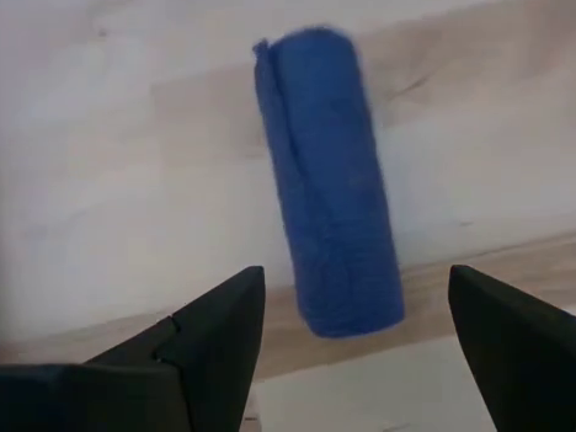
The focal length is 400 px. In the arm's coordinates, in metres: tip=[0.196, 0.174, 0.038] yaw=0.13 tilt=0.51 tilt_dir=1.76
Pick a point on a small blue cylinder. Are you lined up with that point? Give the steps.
Small blue cylinder: pixel (330, 179)
Where the gripper would land: (359, 283)
Gap right in the picture ≈ -0.010 m
Gap up in the picture ≈ 0.036 m
Picture right, in the arm's axes = (cos(yaw), sin(yaw)) = (cos(0.13), sin(0.13)) = (0.992, 0.130)
Picture up, in the arm's axes = (-sin(yaw), cos(yaw)) = (-0.130, 0.992)
Move = gap right * picture right + gap up * picture up = -0.010 * (0.992, 0.130) + 0.036 * (-0.130, 0.992) = (-0.015, 0.034) m
New position = tip + move = (0.196, 0.174) + (-0.015, 0.034) = (0.181, 0.208) m
Length of the move = sqrt((-0.015)^2 + 0.034^2) = 0.037 m
Lined up (within 0.02 m)? 0.037 >= 0.02, so no
